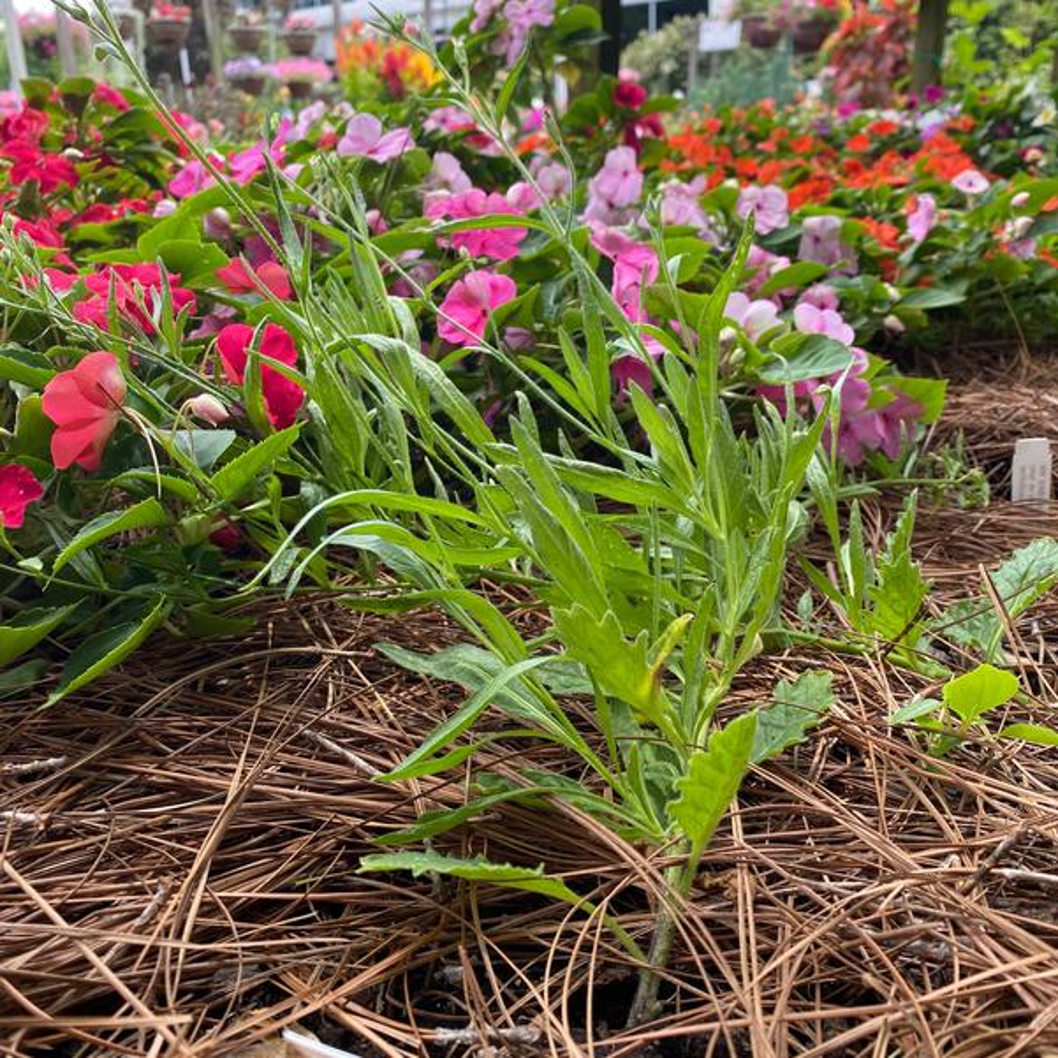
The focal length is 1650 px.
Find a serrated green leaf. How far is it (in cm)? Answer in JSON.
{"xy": [470, 872], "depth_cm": 43.0}
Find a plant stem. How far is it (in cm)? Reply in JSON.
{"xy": [662, 939], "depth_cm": 44.0}
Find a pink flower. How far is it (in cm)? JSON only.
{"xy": [131, 296], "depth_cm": 60.3}
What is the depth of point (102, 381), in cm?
54.5
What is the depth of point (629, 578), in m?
0.505
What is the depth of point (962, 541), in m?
0.705
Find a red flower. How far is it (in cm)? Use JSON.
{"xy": [85, 409], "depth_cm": 54.6}
